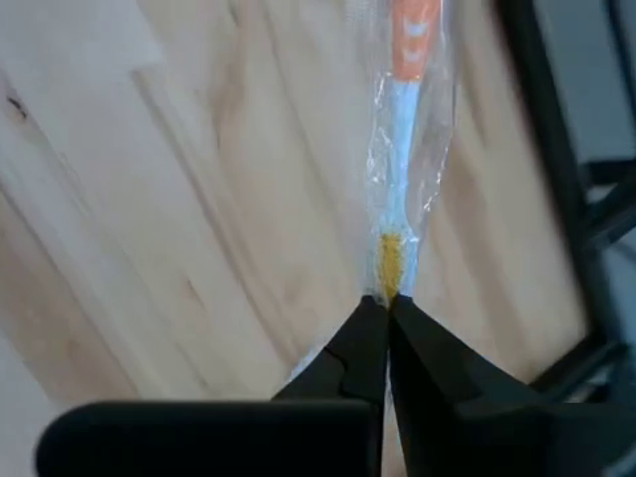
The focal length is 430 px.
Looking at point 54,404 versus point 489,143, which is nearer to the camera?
point 54,404

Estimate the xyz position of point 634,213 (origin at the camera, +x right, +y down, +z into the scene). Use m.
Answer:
(0.240, -0.019, 0.310)

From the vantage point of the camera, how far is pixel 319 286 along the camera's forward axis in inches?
10.68

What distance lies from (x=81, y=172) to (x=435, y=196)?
0.214 metres

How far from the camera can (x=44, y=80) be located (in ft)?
0.706

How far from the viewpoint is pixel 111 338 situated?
9.20 inches

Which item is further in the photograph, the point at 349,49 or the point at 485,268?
the point at 485,268

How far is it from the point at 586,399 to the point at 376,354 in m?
0.364

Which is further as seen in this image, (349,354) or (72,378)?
(72,378)

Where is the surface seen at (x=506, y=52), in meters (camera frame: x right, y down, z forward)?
(0.139, -0.137, 0.308)

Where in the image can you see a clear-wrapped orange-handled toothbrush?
(400, 158)

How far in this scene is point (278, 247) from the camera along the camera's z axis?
261 millimetres

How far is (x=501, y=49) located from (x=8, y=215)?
323mm

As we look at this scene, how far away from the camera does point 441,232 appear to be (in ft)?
0.985

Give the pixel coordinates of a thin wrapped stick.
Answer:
(394, 186)

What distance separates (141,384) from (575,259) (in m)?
0.329

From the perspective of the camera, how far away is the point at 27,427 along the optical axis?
0.732 ft

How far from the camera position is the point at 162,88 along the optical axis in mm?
233

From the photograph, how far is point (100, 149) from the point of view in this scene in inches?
8.87
